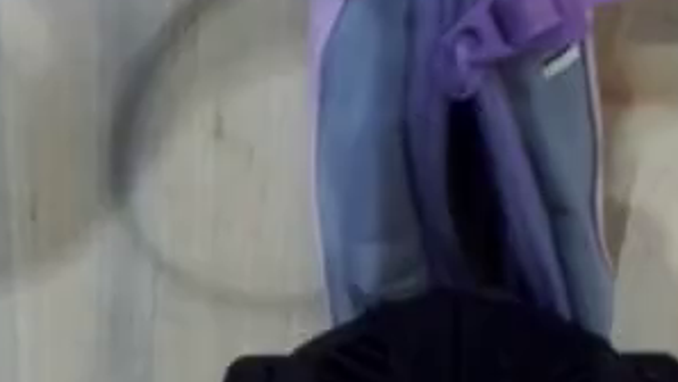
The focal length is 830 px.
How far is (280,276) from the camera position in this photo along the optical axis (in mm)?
299

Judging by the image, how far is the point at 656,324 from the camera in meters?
0.278

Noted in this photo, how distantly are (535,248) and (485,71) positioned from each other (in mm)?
41

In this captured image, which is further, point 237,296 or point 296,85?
point 237,296

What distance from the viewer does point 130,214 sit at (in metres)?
0.301

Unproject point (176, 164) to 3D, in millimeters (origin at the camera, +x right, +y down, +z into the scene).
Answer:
(-54, -8, 292)

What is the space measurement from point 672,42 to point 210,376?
202 millimetres

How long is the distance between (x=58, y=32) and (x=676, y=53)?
0.195 m

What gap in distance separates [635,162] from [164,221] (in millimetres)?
161

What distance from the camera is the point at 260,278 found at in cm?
30.1

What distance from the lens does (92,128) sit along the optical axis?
0.961ft

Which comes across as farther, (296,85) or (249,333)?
(249,333)

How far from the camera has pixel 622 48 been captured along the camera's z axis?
0.251 m

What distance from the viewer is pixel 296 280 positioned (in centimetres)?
29.8

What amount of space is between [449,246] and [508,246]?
1.4 cm

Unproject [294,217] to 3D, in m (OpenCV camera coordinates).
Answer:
(-0.015, 0.009, 0.290)

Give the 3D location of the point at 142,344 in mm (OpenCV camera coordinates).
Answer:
(-72, 58, 319)

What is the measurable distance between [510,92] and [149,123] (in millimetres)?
149

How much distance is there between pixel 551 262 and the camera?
0.187 metres

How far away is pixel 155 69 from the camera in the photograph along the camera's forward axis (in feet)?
0.924
